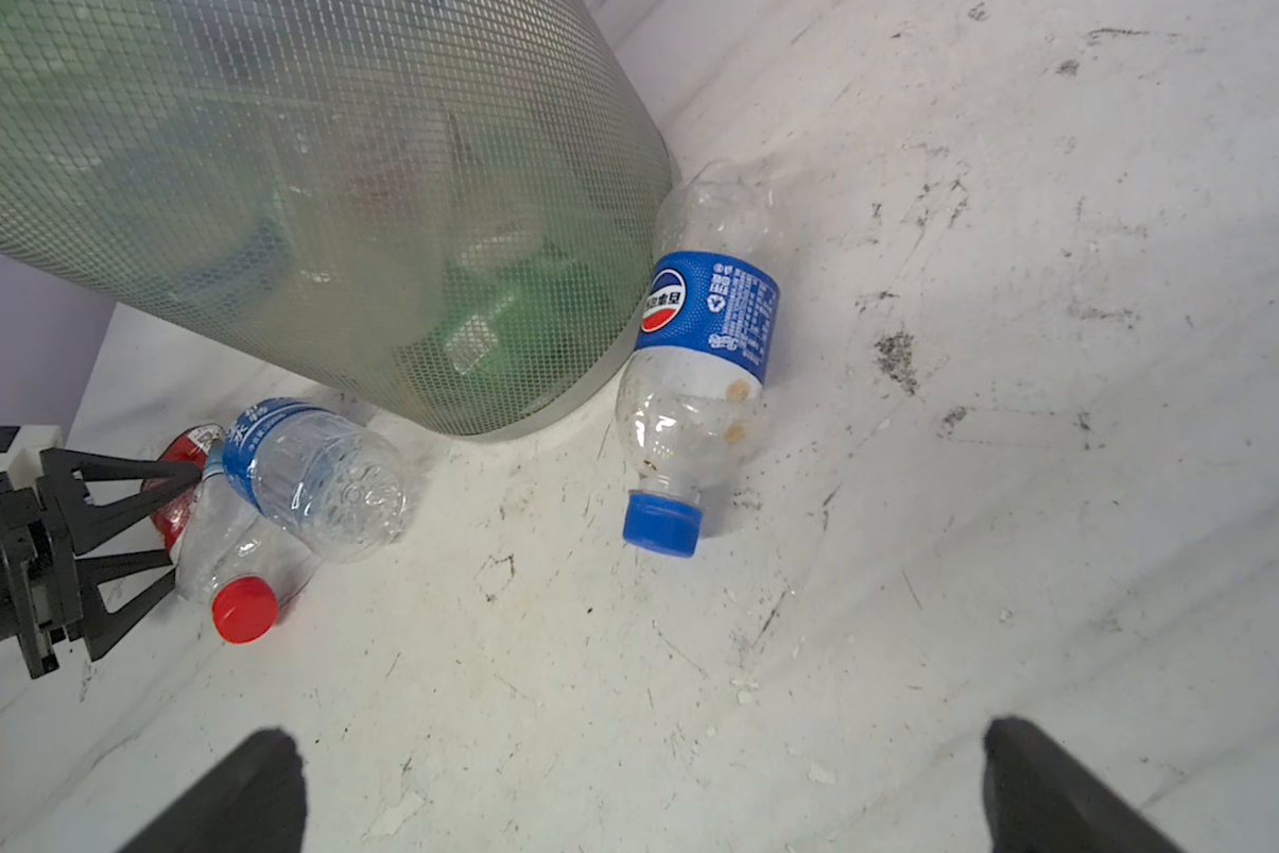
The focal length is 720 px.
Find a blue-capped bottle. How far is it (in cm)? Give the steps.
Position in the image: (700, 362)
Endpoints: (666, 553), (726, 172)
Size in pixels = sqrt((726 - 666)^2 + (553 - 172)^2) = 386 px
Physical size ≈ 15.8 cm
Distance from the camera = focal length * physical size / size in pixels = 720 * 15.8 / 386 = 29.5 cm
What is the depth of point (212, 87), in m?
0.201
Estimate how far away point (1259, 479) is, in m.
0.223
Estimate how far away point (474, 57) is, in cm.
25.0
